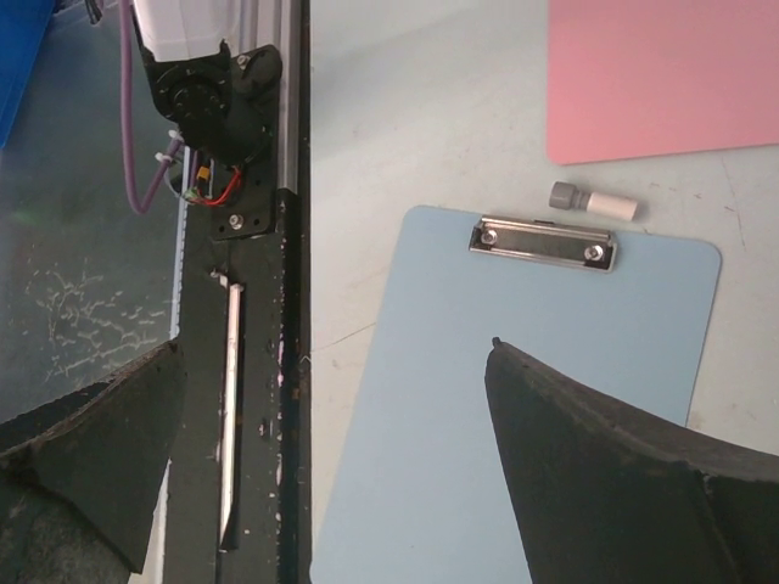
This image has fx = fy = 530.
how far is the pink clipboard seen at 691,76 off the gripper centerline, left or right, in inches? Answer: Roughly 9.6 in right for the pink clipboard seen at 691,76.
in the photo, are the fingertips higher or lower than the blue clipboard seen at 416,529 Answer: The fingertips are higher in the photo.
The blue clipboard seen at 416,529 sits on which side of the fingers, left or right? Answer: My answer: right.
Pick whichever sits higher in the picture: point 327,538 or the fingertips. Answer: The fingertips are higher in the picture.
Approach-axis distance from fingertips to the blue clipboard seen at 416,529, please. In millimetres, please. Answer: That'd be 23 mm.
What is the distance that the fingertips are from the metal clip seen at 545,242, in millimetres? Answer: approx 273 mm
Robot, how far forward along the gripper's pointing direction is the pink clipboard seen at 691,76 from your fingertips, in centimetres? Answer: The pink clipboard seen at 691,76 is 25.9 cm ahead.
